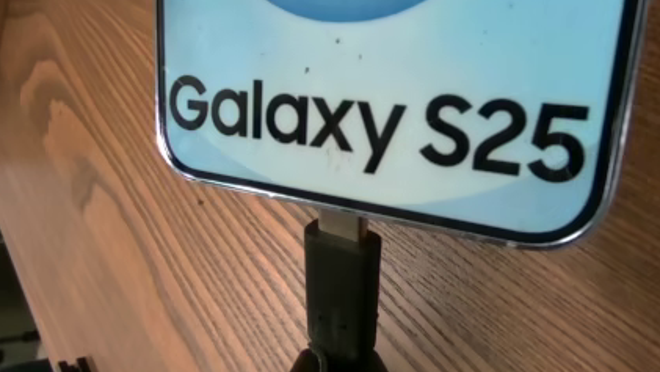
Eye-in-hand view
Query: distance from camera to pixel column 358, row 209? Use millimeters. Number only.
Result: 71
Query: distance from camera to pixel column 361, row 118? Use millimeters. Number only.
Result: 68
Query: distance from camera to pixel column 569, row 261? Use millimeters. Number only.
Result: 145
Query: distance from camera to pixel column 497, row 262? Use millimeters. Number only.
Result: 160
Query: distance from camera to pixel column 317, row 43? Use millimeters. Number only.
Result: 70
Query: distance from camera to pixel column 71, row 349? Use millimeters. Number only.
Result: 403
